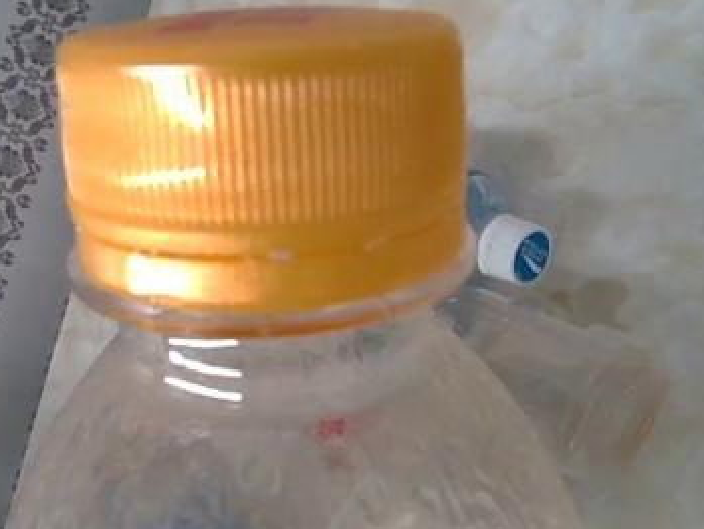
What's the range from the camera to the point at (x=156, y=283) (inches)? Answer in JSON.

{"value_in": 2.7}

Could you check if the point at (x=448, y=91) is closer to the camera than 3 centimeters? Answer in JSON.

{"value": false}

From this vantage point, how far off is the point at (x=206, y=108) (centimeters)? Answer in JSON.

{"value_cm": 6.4}

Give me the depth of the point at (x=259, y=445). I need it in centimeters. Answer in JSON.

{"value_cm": 6.9}

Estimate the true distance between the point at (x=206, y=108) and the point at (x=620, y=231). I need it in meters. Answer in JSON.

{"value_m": 0.356}

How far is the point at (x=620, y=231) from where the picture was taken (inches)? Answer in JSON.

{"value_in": 15.4}

